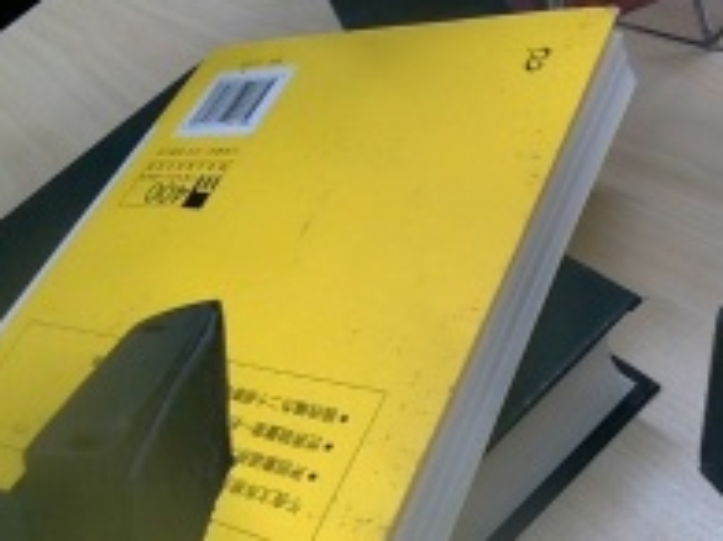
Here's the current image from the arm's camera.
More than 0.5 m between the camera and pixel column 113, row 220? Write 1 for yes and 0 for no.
0

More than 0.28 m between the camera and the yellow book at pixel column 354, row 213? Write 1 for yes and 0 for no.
0

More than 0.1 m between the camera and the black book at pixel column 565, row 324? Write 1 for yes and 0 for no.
1

